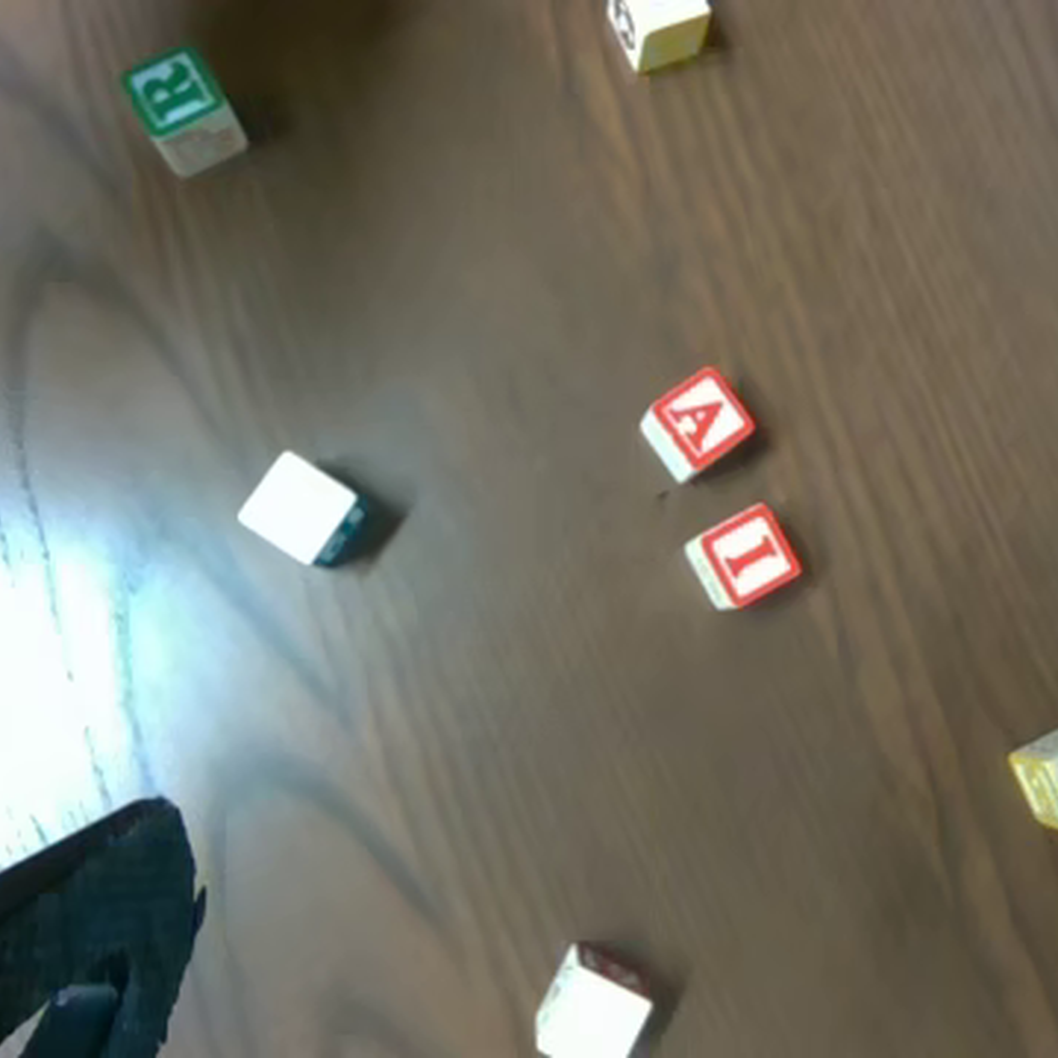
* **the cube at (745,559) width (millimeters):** 34
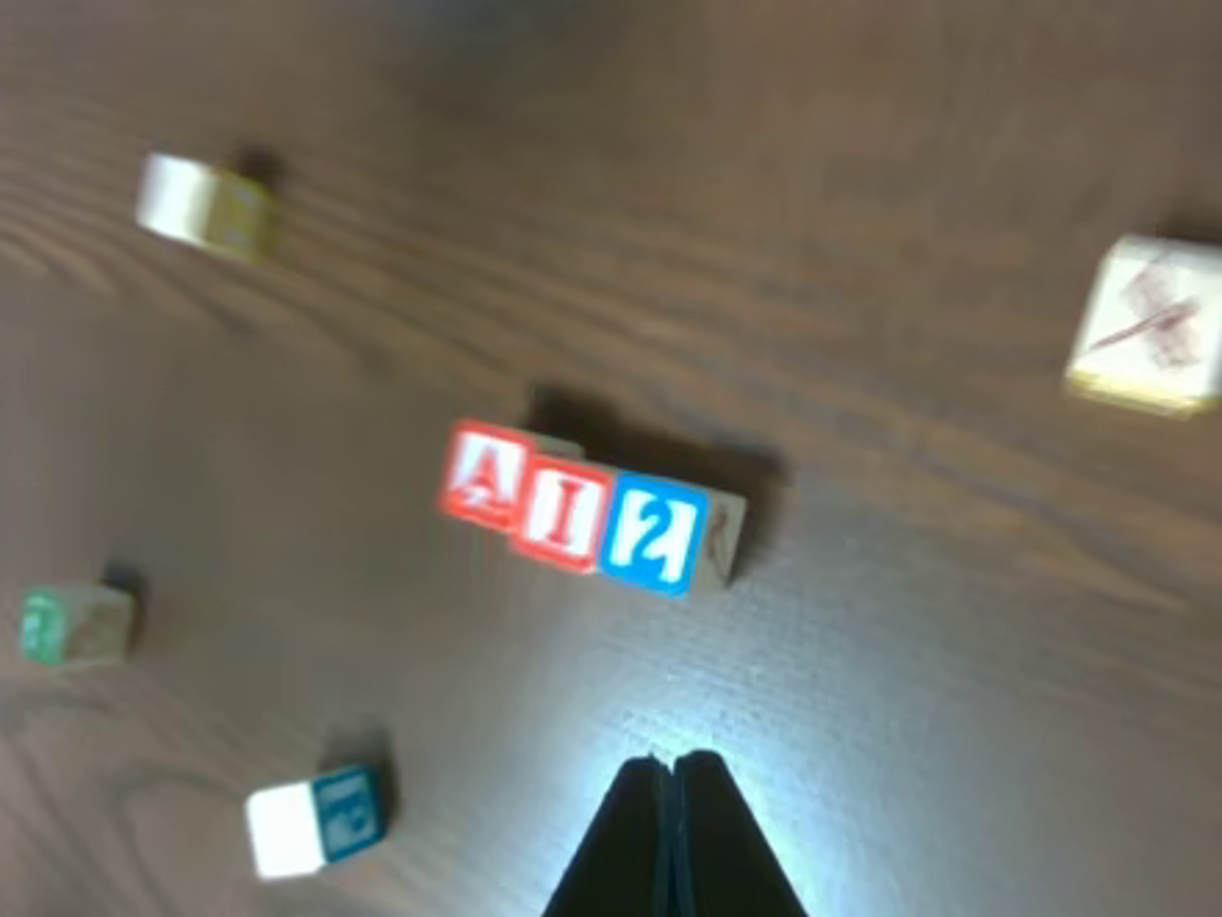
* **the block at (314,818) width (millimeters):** 29
